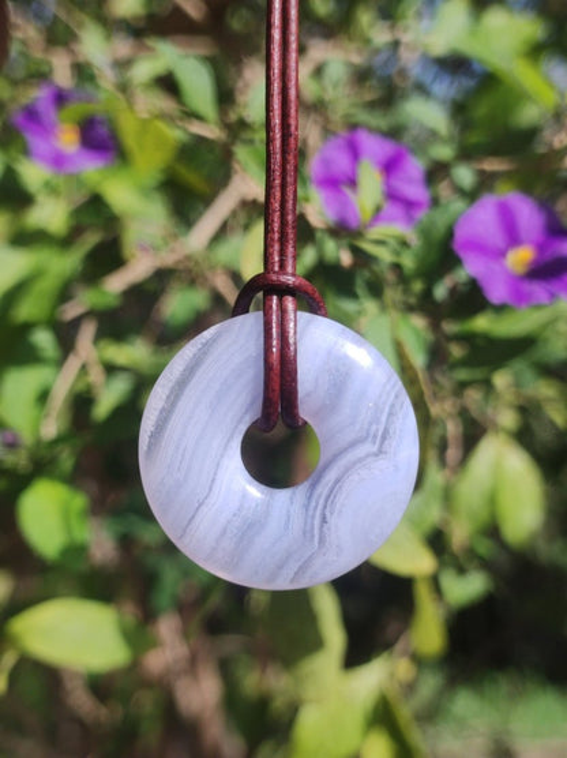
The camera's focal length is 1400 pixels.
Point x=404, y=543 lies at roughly 275 millimeters from the camera.
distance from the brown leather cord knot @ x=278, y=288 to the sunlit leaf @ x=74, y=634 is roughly 112 millimeters
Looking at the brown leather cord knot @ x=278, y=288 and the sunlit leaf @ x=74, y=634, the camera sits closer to the brown leather cord knot.
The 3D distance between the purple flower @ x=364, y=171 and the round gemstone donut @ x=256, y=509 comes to 79 millimeters.
